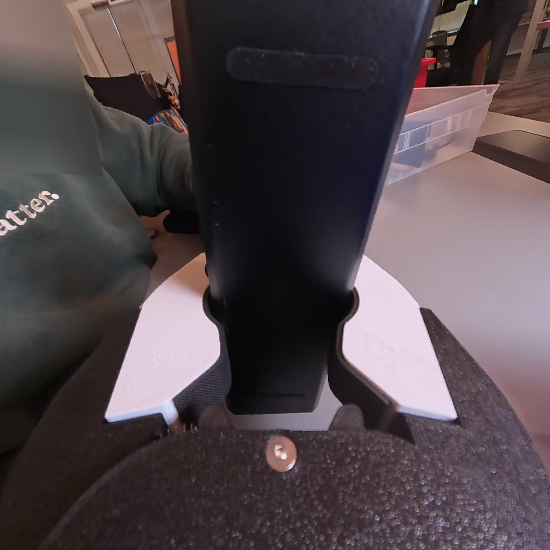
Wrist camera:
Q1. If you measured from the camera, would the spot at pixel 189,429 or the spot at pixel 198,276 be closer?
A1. spot at pixel 189,429

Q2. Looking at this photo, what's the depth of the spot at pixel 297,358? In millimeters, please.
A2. 104

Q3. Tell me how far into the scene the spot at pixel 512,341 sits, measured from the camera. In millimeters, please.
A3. 191

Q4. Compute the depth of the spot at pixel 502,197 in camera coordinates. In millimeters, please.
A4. 342

